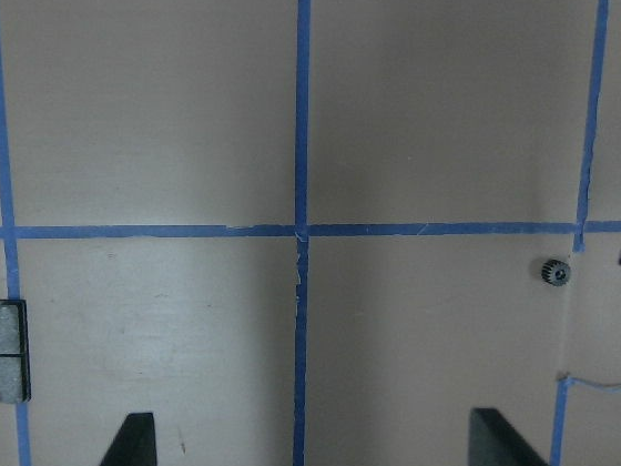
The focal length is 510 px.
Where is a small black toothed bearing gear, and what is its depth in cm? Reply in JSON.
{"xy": [556, 272], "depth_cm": 44.6}
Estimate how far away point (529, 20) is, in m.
0.415
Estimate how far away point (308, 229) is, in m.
0.434
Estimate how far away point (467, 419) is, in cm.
47.0
